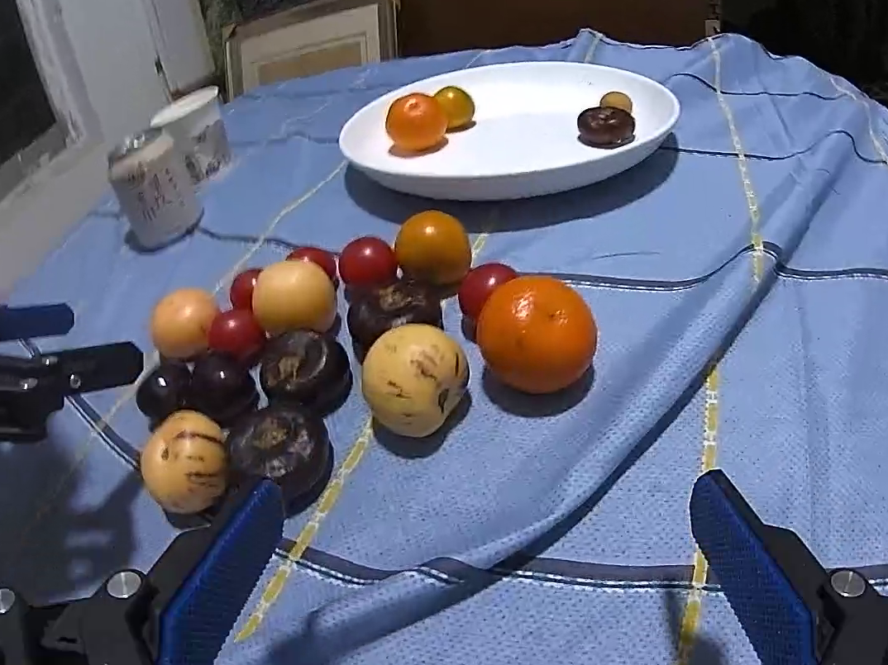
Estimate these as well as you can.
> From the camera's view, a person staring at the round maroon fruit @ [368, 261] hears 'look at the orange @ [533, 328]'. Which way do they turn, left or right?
right
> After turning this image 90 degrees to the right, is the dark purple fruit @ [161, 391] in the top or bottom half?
top
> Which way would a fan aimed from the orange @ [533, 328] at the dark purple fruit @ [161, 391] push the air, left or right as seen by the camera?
left
